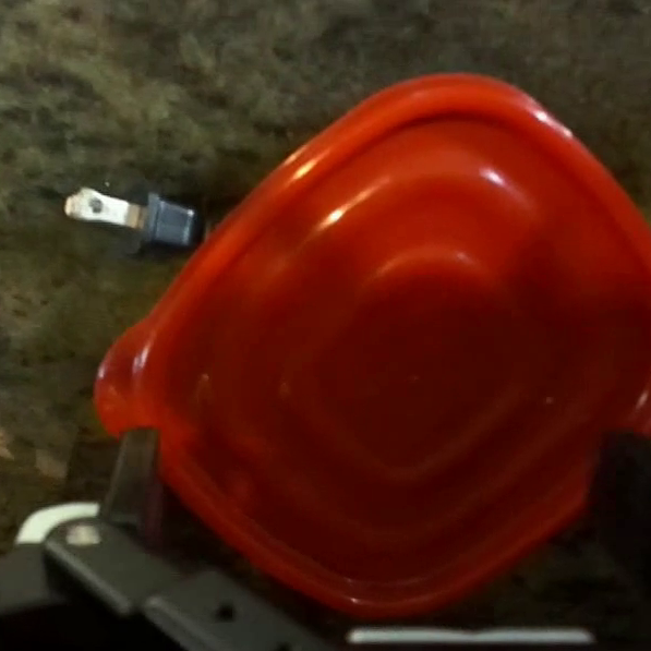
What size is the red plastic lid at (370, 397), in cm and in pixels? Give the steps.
Physical size ~ 15.5 cm
Edges: (228, 541), (600, 165)
Size in the image = sqrt((600 - 228)**2 + (541 - 165)**2) = 529 px
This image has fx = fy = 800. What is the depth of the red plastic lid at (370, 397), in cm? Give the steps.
Distance from the camera = focal length * physical size / size in the image = 800 * 15.5 / 529 = 23.4 cm
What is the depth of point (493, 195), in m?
0.225
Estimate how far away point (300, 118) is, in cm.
22.9
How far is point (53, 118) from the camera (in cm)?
22.5
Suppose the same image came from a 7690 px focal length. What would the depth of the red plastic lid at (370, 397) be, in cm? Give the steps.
Distance from the camera = focal length * physical size / size in the image = 7690 * 15.5 / 529 = 225.3 cm
